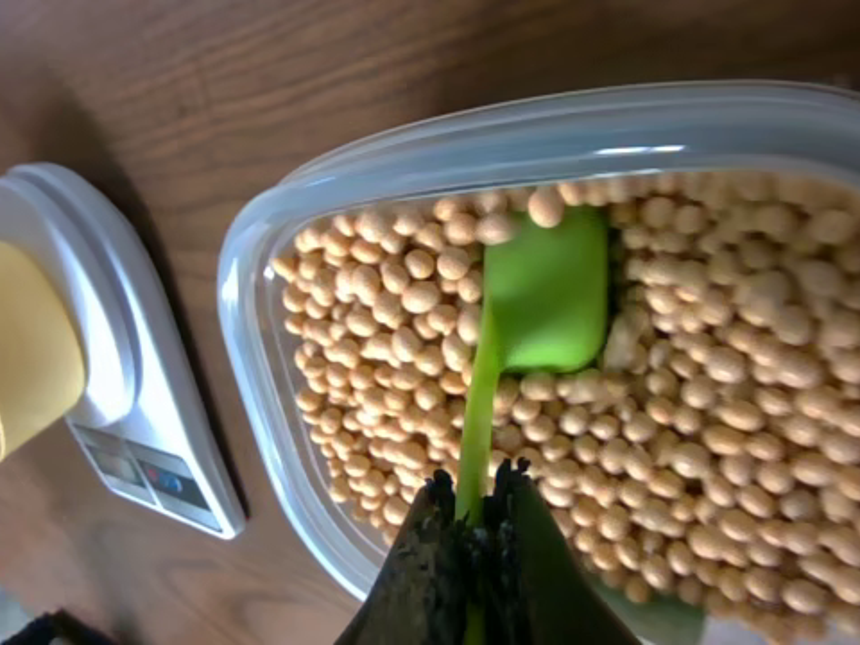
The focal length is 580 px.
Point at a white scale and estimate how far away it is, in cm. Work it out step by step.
Location: (138, 423)
Edges: (19, 168), (206, 530)
Size in pixels = sqrt((206 - 19)**2 + (530 - 168)**2) = 407 px
True size ~ 22.3 cm
Distance = focal length * true size / size in pixels = 580 * 22.3 / 407 = 31.8 cm
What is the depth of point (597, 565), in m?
0.132
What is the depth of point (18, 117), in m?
0.329
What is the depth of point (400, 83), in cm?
18.3
